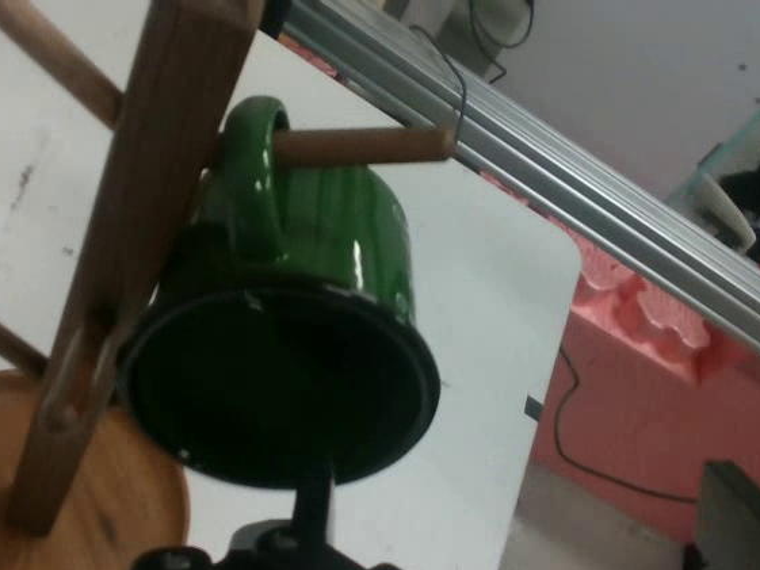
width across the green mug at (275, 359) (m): 0.081
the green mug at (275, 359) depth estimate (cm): 27.1
